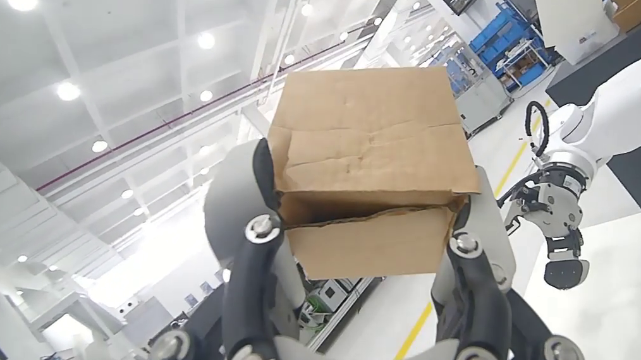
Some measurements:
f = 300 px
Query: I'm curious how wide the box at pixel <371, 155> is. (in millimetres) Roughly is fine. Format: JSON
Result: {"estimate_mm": 73}
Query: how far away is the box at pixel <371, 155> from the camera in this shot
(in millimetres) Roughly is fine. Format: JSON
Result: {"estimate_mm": 115}
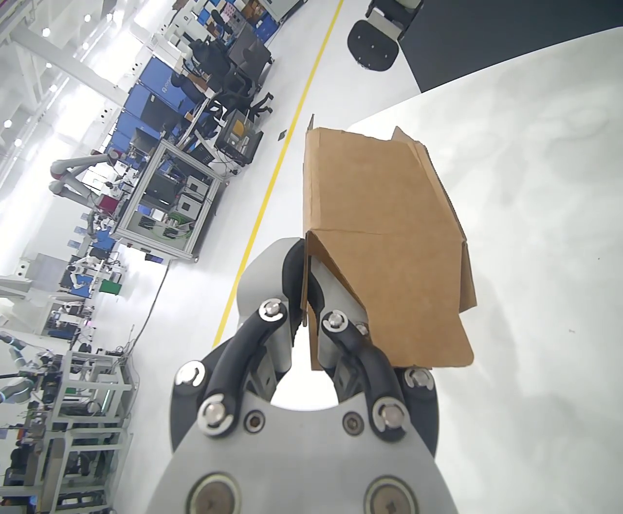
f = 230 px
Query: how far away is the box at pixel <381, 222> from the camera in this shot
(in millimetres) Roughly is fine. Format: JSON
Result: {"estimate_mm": 114}
